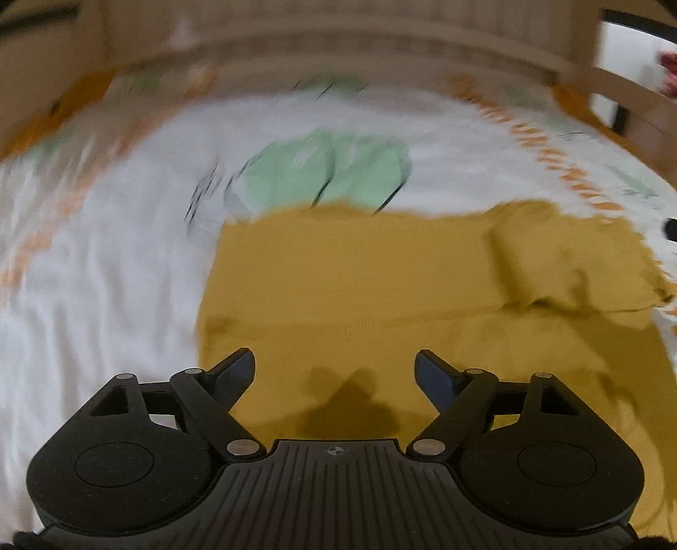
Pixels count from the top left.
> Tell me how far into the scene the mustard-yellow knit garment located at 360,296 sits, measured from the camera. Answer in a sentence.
In this image, the depth of the mustard-yellow knit garment located at 360,296 is roughly 218 mm.
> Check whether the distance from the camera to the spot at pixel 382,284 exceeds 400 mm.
no
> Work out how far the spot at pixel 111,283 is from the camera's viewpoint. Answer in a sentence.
The camera is separated from the spot at pixel 111,283 by 231 mm.
